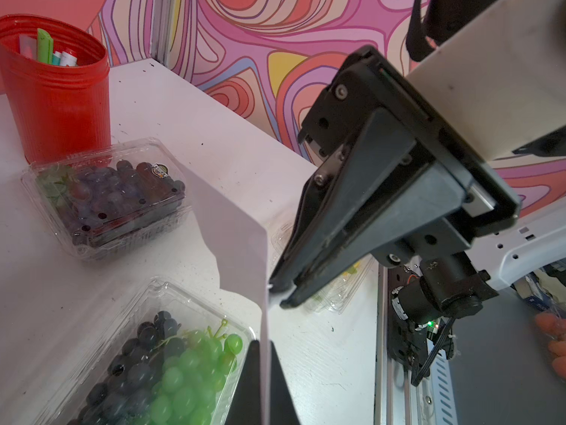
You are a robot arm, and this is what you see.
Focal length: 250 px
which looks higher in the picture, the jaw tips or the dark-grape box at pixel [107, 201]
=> The dark-grape box at pixel [107, 201]
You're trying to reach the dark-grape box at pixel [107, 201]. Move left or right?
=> Left
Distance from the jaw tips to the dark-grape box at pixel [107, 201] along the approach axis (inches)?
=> 7.8 inches
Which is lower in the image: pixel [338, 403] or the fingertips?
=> Pixel [338, 403]
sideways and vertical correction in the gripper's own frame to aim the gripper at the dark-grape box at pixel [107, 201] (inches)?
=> Left 6.8 inches, down 1.2 inches
